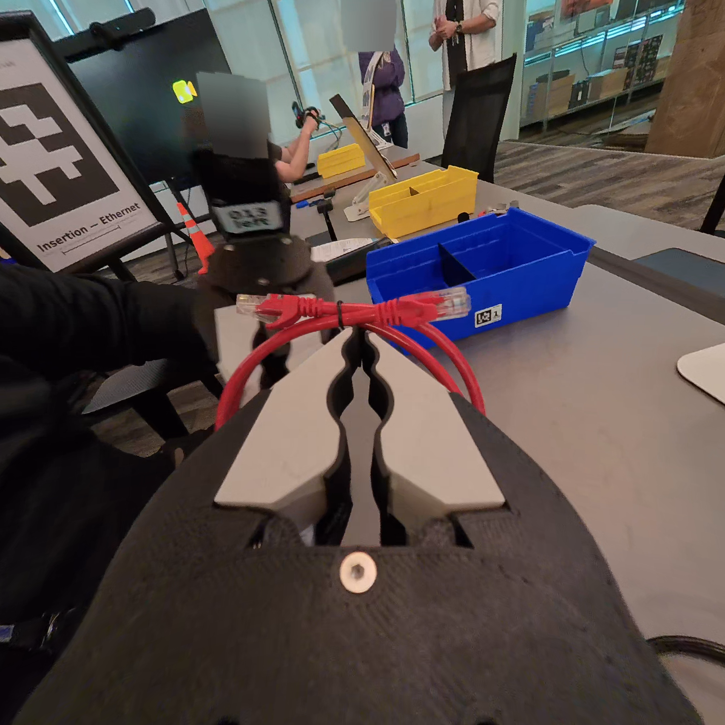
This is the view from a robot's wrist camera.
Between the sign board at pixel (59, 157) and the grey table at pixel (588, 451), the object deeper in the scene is the sign board.
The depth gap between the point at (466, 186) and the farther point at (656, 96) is three hundred seven centimetres.
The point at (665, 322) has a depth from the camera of forty centimetres.
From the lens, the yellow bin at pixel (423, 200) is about eighty-five centimetres away.
